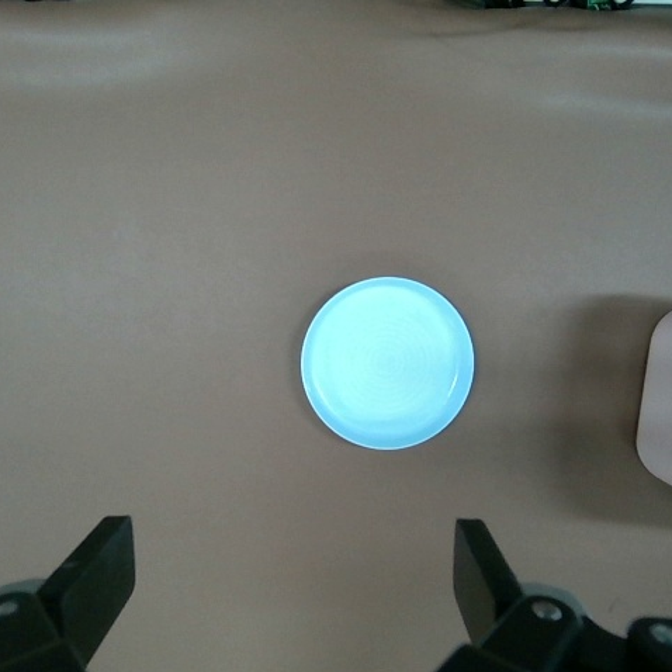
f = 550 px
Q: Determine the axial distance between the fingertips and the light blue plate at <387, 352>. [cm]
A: Roughly 43.9 cm ahead of the tips.
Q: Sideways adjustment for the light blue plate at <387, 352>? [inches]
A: 2.9 in right, approximately.
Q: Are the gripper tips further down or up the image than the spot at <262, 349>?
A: In the image, the gripper tips appear further down.
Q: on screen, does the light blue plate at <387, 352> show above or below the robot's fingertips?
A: The light blue plate at <387, 352> appears above the robot's fingertips in the photo.
